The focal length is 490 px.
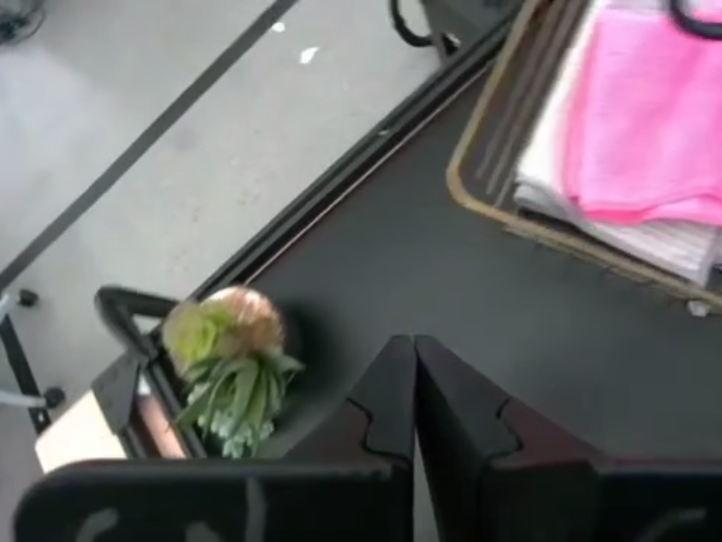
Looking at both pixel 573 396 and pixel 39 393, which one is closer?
pixel 573 396

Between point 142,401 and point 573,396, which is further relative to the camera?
point 142,401

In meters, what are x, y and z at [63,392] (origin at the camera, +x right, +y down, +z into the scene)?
(-0.955, 0.390, 1.566)

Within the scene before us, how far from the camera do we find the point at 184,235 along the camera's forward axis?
1534 mm

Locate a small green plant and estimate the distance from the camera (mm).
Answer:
(227,369), 338 mm

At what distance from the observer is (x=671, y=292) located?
0.351m

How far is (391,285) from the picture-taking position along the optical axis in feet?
1.397

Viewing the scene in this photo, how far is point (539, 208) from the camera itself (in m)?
0.393

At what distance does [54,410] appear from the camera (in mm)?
1550

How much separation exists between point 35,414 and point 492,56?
70.63 inches

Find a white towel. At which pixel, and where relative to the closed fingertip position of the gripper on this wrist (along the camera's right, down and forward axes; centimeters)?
(637, 232), offset (19.3, -4.9, 24.6)

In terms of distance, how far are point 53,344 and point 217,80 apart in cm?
104.2

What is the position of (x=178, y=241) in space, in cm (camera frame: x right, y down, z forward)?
(-57.3, -9.2, 153.6)

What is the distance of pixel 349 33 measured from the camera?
1473 mm

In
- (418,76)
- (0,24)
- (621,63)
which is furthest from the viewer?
(0,24)

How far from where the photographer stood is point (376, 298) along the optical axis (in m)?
0.427

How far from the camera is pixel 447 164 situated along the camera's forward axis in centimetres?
43.2

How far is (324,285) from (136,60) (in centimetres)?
174.4

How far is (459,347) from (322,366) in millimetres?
122
